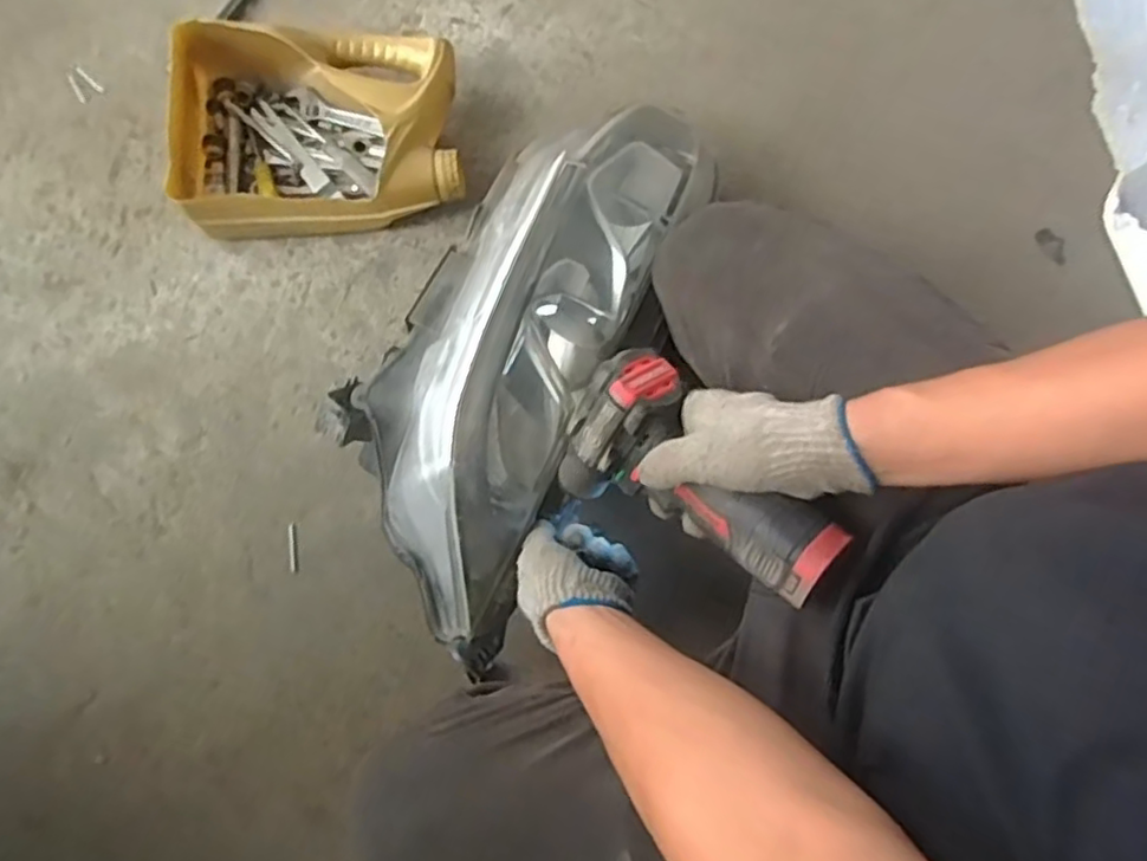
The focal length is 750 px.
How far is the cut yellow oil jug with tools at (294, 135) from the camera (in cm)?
80.7
